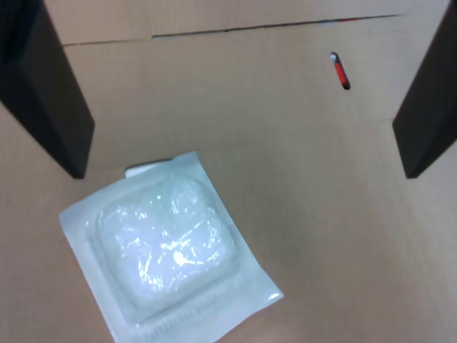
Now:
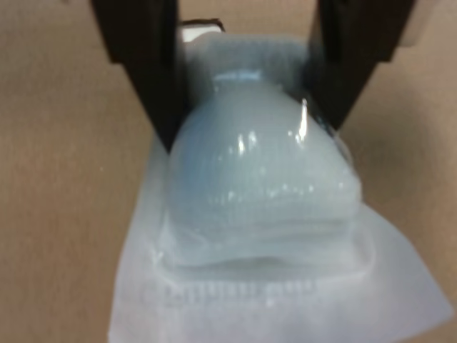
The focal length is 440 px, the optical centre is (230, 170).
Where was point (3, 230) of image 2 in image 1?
[40, 303]
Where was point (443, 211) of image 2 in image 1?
[304, 290]
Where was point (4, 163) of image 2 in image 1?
[41, 262]
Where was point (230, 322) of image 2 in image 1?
out of view
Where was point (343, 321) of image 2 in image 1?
out of view
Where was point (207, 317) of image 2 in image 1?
out of view
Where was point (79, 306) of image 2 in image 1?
out of view
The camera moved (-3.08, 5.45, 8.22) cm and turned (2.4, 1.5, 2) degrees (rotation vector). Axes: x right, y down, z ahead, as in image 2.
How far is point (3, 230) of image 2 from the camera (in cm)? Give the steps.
Match in image 1: (40, 303)
Lens distortion: small
Without the rotation = (40, 303) rotated by (-2.4, -1.5, -2) degrees = (29, 332)
Parallax in y = 332 − 230 = 102 px
Pixels from centre = 332 − 170 = 162 px
Depth = (focal length × move down − pixels from centre × move ahead) / parallax = (440 × 5.45 − 162 × 8.22) / 102 = (2398 − 1331.64) / 102 = 1066.36 / 102 = 10.5 cm
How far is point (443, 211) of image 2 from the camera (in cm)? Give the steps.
Match in image 1: (304, 290)
Lens distortion: small
Without the rotation = (304, 290) rotated by (-2.4, -1.5, -2) degrees = (298, 307)
Parallax in x = 298 − 443 = -145 px
Pixels from centre = 298 − 230 = 68 px
Depth = (focal length × move right − pixels from centre × move ahead) / parallax = (440 × (-3.08) − 68 × 8.22) / (-145) = (-1355.2 − 558.96) / (-145) = -1914.16 / (-145) = 13.2 cm
